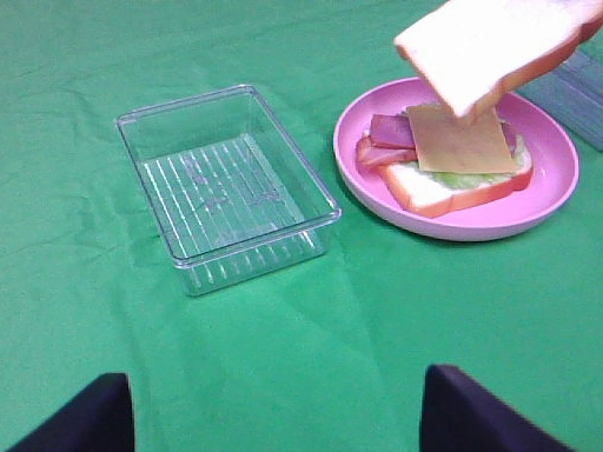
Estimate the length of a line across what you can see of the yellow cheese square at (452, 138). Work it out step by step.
Actual span ≈ 8.0 cm
Endpoints: (413, 138), (504, 138)
Span in the image = 504 - 413 = 91 px
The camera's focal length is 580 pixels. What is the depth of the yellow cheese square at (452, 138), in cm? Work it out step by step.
Distance from the camera = focal length · actual span / span in the image = 580 · 8.0 / 91 = 51.0 cm
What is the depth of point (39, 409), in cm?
38.7
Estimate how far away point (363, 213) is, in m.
0.51
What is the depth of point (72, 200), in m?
0.52
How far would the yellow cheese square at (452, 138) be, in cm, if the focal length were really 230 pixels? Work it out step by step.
Distance from the camera = focal length · actual span / span in the image = 230 · 8.0 / 91 = 20.2 cm
